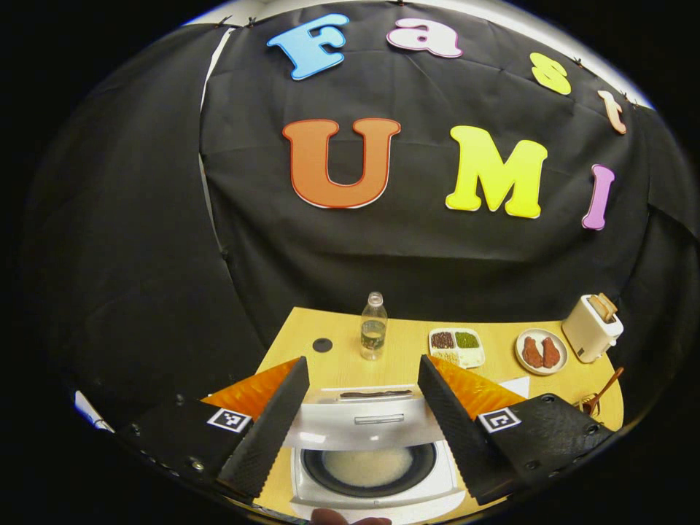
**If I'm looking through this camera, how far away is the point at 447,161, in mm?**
534 mm

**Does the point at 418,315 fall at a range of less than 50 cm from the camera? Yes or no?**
no

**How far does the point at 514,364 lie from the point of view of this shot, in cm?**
43.6 cm

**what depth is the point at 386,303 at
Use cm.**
75.0 cm

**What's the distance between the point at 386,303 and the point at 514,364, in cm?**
45.9 cm

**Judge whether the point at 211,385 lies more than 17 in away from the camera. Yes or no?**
yes

